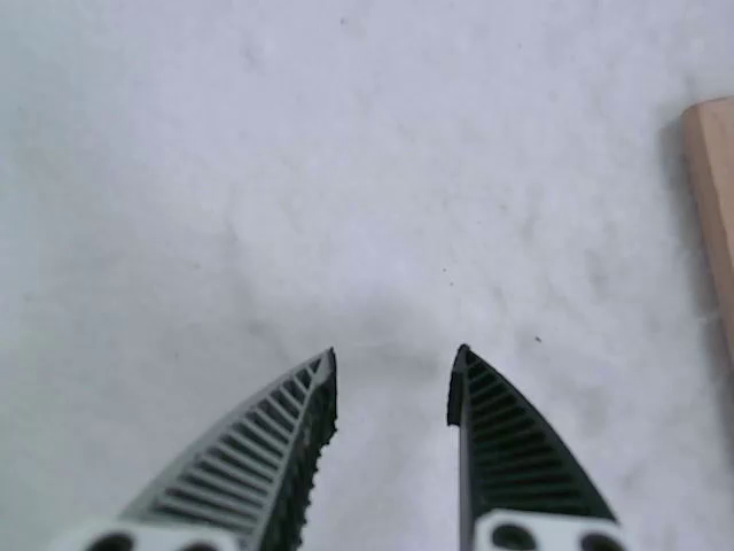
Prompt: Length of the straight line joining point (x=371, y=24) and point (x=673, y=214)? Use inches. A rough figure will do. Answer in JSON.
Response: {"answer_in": 4}

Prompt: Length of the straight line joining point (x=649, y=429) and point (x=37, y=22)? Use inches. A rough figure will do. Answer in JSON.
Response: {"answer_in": 8}

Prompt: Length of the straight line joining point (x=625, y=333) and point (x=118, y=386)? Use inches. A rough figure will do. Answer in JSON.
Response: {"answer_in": 6}

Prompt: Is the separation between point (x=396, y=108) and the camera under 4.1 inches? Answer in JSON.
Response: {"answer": false}

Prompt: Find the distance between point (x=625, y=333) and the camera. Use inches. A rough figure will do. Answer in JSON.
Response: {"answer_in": 5}

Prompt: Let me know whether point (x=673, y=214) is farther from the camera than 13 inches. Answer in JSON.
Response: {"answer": false}

